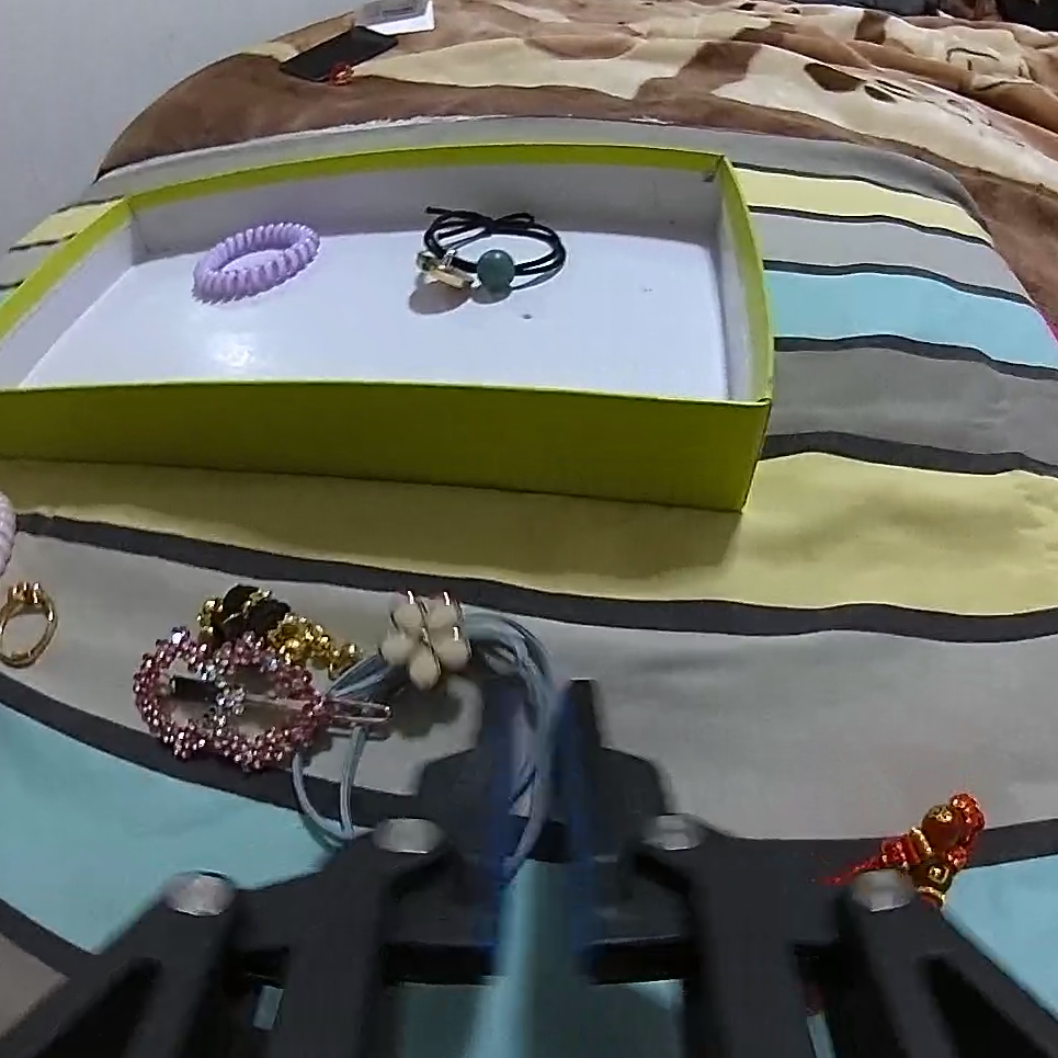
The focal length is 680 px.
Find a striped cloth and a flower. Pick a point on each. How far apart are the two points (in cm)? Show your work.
Striped cloth: pixel (940, 601), depth ≈ 13.2 cm
Flower: pixel (422, 640), depth ≈ 12.3 cm
Difference across the image ≈ 11.3 cm
Depth difference = 13.2 − 12.3 = 0.9 cm
Total distance = √(difference across the image² + depth difference²) = √(11.3² + 0.9²) = 11.3 cm
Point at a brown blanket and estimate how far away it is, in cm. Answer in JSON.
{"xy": [672, 56], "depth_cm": 64.6}
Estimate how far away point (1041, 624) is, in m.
0.125
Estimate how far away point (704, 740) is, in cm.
12.0
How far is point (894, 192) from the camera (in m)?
0.269
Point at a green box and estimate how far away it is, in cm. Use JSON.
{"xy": [246, 383], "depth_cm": 14.3}
